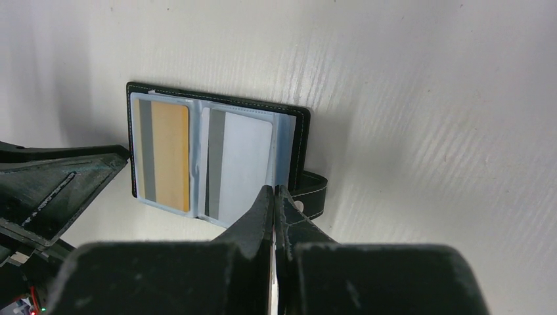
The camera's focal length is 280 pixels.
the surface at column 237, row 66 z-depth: 7.5 inches
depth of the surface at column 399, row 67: 6.0 inches
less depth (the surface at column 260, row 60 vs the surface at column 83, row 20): The surface at column 260, row 60
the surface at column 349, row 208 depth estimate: 7.2 inches
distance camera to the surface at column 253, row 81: 7.4 inches
